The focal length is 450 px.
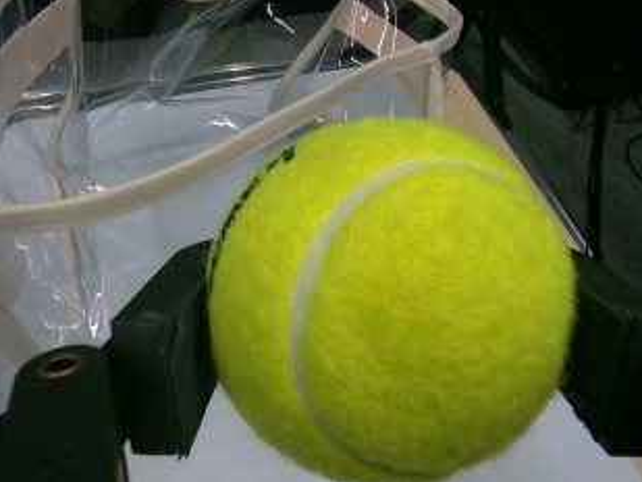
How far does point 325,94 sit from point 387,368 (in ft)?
0.503

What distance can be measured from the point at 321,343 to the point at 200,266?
0.034 m

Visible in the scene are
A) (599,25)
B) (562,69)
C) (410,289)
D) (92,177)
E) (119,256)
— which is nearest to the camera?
(410,289)

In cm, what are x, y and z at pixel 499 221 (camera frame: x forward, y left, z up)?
(6.5, -2.6, 0.3)

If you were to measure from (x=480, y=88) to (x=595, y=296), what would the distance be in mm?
1551

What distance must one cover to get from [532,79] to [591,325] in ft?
5.536

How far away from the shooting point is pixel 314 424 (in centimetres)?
6.5

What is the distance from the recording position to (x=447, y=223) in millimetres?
62

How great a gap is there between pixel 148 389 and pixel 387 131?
0.055 meters

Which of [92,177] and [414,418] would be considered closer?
[414,418]

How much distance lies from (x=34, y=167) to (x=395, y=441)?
404mm

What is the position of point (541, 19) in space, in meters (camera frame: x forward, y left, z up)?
(1.405, -0.701, 0.704)

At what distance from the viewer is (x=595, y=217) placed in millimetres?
1284

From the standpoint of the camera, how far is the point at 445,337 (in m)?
0.060

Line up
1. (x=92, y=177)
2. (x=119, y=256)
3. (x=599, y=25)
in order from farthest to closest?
(x=599, y=25) > (x=92, y=177) > (x=119, y=256)

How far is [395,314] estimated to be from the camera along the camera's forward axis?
0.198 ft

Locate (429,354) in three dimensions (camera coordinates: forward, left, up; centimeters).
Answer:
(6.0, -1.5, -1.5)

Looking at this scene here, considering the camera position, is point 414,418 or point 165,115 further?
point 165,115

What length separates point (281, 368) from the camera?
0.065 metres

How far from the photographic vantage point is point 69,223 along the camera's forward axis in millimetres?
134

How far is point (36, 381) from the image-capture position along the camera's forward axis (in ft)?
0.203

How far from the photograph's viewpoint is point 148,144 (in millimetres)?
395

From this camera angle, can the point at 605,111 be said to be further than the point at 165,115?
Yes
